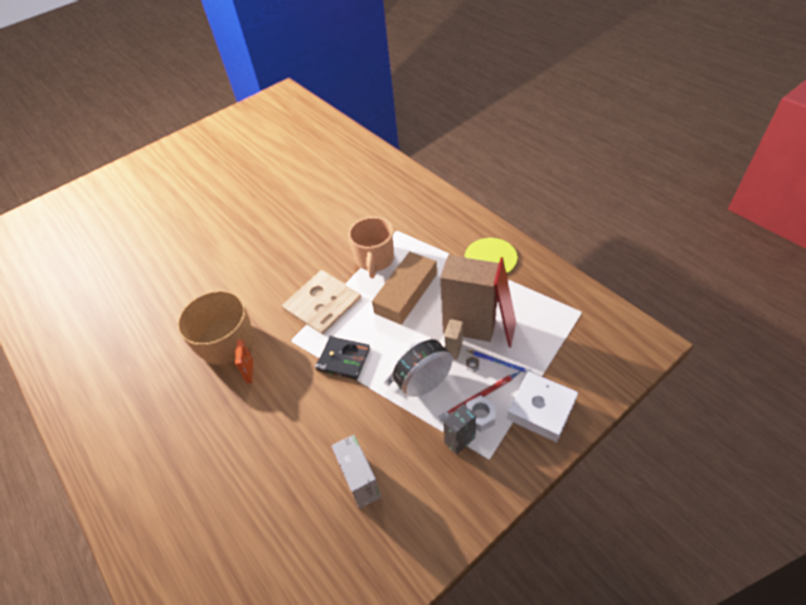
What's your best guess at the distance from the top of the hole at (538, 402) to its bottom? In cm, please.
1.3 cm
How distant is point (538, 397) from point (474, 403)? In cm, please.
8.8 cm
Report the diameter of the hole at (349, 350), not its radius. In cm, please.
2.6 cm
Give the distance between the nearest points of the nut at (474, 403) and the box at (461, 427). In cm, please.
0.5 cm
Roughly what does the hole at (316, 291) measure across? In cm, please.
2.5 cm
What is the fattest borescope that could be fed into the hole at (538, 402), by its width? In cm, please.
2.0 cm
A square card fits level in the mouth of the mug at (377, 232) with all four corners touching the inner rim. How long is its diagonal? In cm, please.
6.9 cm
